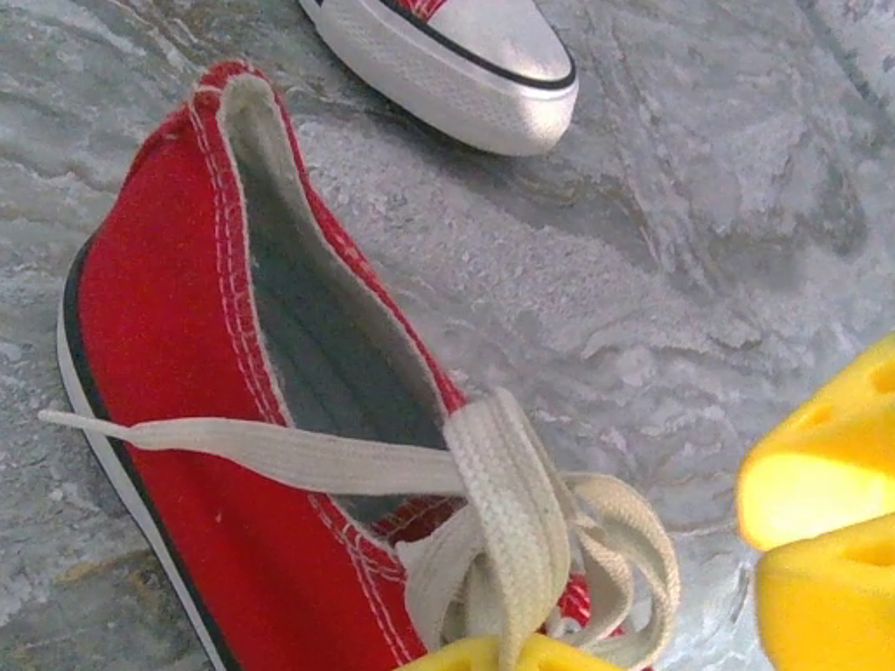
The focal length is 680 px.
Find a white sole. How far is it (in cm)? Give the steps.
Location: (497, 113)
Opposite edges: (319, 32), (567, 127)
Span in pixels = √((567 − 319)² + (127 − 32)²) = 266 px
Physical span ≈ 9.3 cm
Depth = focal length × physical span / span in pixels = 680 × 9.3 / 266 = 23.8 cm
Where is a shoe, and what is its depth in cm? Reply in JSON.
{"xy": [346, 543], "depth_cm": 10.8}
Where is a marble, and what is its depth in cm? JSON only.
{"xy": [732, 225], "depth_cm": 35.3}
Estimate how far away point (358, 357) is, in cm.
13.0
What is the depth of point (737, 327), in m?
0.316
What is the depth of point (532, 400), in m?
0.229
